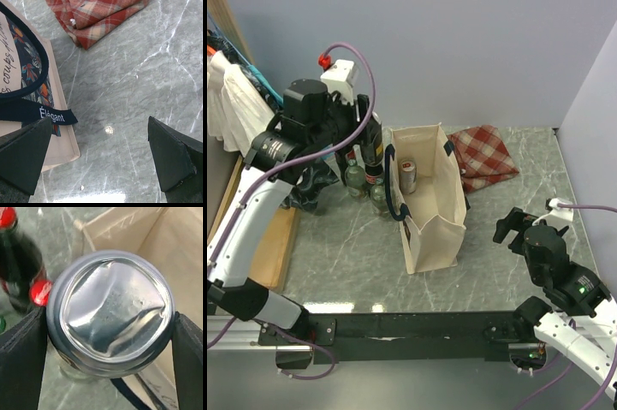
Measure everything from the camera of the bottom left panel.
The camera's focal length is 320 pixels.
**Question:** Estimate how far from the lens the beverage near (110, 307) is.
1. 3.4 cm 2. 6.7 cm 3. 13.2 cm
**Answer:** 3.

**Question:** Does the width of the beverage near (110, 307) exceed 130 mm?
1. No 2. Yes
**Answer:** 1.

